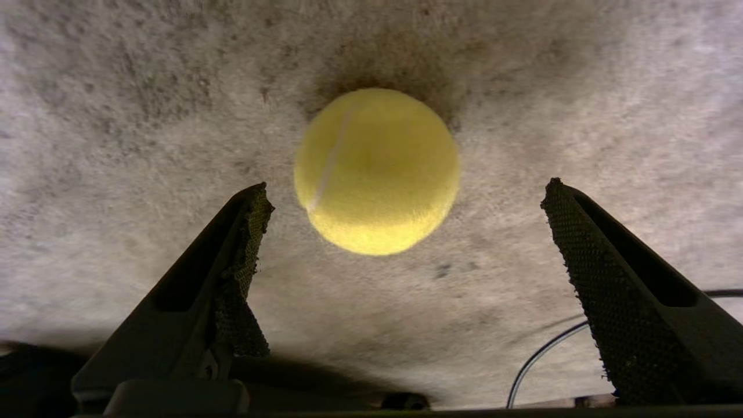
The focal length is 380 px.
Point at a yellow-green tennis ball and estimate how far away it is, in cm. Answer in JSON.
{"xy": [378, 160], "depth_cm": 12.7}
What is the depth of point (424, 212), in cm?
13.7
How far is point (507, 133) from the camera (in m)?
0.18
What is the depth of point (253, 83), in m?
0.15
